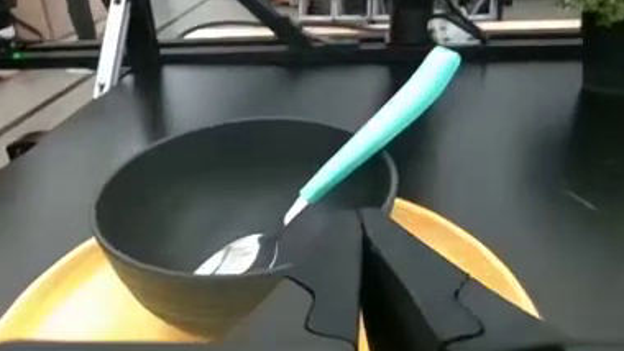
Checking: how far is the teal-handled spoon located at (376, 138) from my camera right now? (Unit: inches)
10.5 in.

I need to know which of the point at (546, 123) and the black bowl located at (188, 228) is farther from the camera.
The point at (546, 123), I'd say.

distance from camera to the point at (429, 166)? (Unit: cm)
Depth: 42.6 cm.

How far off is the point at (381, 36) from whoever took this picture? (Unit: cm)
Roughly 68.5 cm from the viewpoint.

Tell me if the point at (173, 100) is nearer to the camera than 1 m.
Yes.

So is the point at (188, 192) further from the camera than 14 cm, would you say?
Yes.

